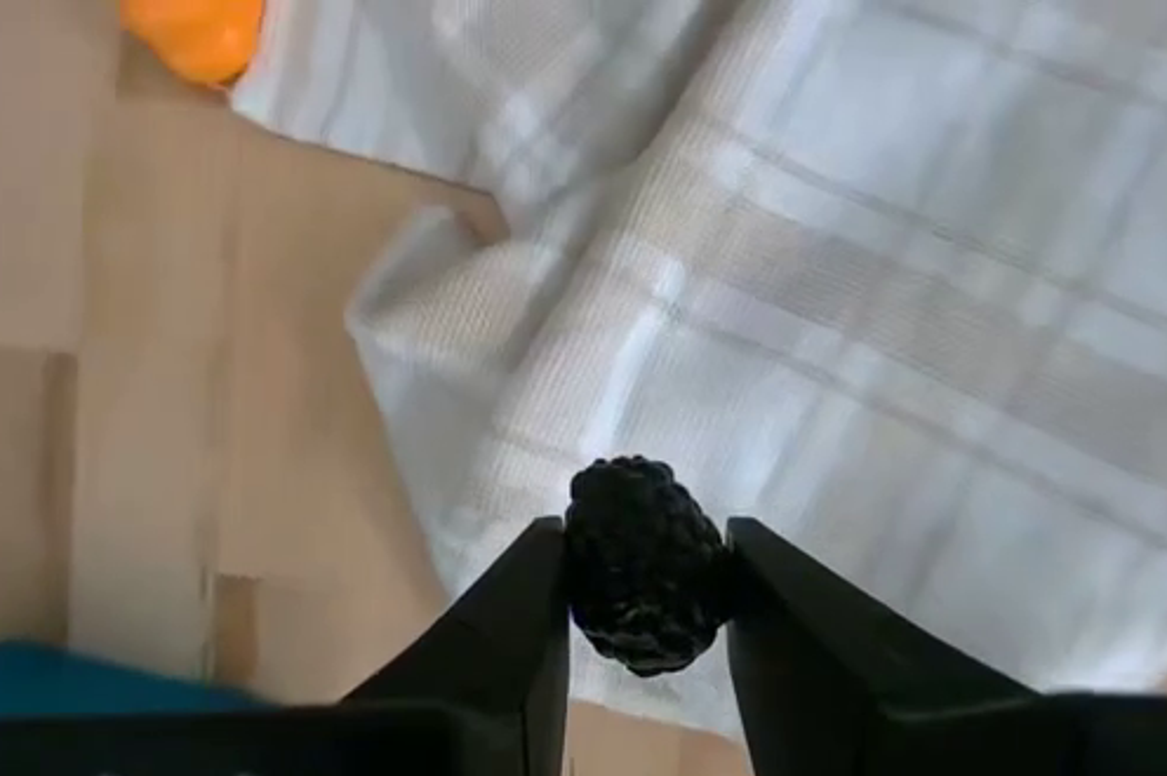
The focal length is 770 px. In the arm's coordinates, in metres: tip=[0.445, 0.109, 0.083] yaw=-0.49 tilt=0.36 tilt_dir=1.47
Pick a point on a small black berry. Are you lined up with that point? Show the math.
Small black berry: pixel (643, 558)
Spot straight below the gripper: (656, 549)
Gap right in the picture ≈ 0.000 m
Gap up in the picture ≈ 0.001 m
Picture right, in the arm's axes = (cos(yaw), sin(yaw)) = (cos(-0.49), sin(-0.49)) = (0.882, -0.471)
Picture up, in the arm's axes = (-sin(yaw), cos(yaw)) = (0.471, 0.882)
Move = gap right · picture right + gap up · picture up = 0.000 · (0.882, -0.471) + 0.001 · (0.471, 0.882) = (0.000, 0.001) m
Target = tip + move = (0.445, 0.109) + (0.000, 0.001) = (0.445, 0.110) m
Length of the move = √(0.000² + 0.001²) = 0.001 m
Lined up (within 0.02 m)? 0.001 < 0.02, so yes
